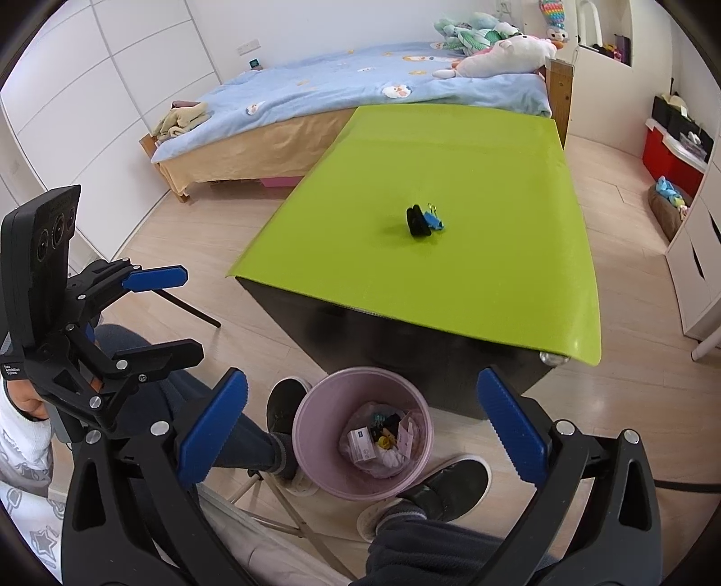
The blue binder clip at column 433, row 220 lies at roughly 11.9in from the camera.
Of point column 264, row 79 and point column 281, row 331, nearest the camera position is point column 281, row 331.
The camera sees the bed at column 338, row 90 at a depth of 26.1in.
